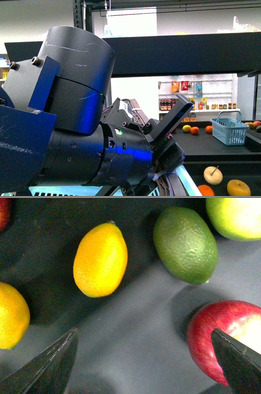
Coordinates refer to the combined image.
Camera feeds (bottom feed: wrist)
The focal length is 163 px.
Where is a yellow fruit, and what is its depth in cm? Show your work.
Location: (12, 316)
Edge pixels: (14, 288), (14, 346)
Span in the image = 346 - 288 = 58 px
Real span: about 7.6 cm
Distance from the camera = focal length * real span / span in the image = 163 * 7.6 / 58 = 21.4 cm
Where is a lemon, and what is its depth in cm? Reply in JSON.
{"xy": [100, 259], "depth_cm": 16.3}
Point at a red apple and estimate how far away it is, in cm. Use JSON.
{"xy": [204, 339], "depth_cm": 15.7}
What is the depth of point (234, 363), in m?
0.08
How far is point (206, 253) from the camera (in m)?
0.15
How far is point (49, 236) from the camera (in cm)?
22.0
